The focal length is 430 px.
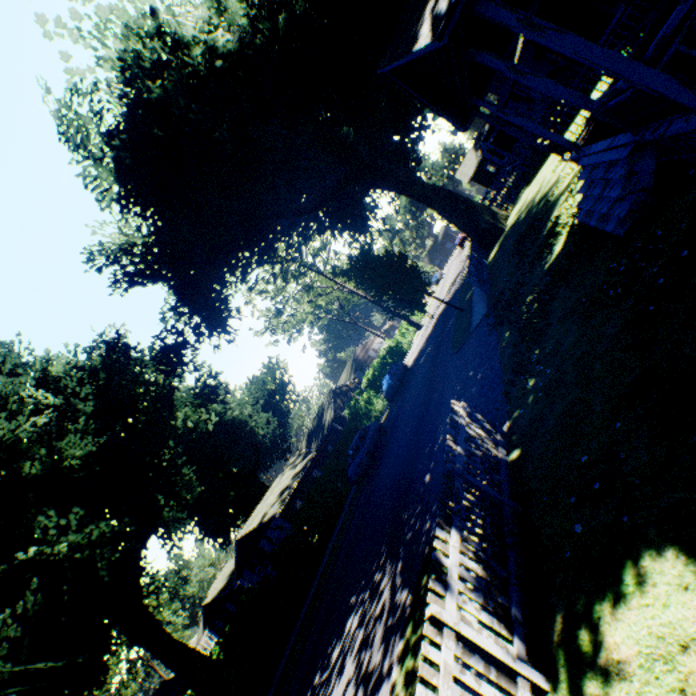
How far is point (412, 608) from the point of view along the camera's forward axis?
27.2 ft

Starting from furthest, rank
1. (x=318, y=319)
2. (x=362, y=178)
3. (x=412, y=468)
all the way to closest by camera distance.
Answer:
(x=318, y=319) > (x=362, y=178) > (x=412, y=468)

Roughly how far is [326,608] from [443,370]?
36.4ft

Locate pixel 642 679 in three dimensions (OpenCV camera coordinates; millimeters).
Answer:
(2306, 2606, 3611)

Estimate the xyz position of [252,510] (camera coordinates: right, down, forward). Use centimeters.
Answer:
(-1278, 2156, 5710)

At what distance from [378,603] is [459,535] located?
635 cm

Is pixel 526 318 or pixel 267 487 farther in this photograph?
pixel 267 487

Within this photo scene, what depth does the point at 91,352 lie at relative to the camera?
30332 millimetres

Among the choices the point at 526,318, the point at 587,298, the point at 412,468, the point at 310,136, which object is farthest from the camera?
the point at 310,136

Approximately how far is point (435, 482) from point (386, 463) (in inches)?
397

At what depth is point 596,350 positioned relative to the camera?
289 inches

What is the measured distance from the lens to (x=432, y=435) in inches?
597

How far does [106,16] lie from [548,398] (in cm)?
2890

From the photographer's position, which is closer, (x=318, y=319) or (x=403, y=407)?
(x=403, y=407)

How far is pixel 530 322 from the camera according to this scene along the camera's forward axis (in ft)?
38.2

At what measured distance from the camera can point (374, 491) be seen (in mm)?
20344

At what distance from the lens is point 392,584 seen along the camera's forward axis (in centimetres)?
1043

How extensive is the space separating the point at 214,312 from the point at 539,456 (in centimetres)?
2710

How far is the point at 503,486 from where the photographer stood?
7094 millimetres

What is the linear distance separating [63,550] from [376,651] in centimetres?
1943

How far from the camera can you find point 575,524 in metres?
5.40

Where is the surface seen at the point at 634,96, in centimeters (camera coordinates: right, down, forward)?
(424, -374, 645)

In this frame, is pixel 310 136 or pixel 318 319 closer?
pixel 310 136
